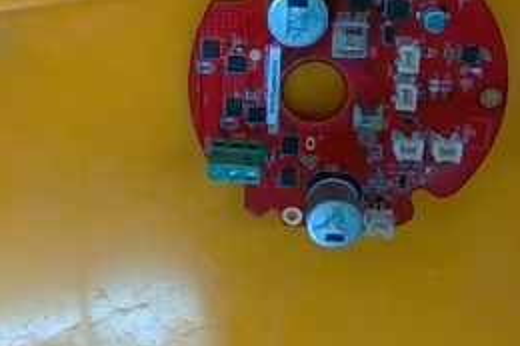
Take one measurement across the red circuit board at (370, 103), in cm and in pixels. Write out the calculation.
Physical span: about 9.1 cm
Edges: (194, 126), (506, 87)
Span in pixels = sqrt((506 - 194)^2 + (126 - 87)^2) = 314 px
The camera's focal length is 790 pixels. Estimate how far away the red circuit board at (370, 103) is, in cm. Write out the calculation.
Depth = focal length * physical span / span in pixels = 790 * 9.1 / 314 = 22.9 cm
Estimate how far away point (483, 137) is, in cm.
22.8
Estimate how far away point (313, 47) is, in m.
0.228
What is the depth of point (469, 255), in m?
0.262
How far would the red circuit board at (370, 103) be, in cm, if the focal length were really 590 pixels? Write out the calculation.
Depth = focal length * physical span / span in pixels = 590 * 9.1 / 314 = 17.1 cm
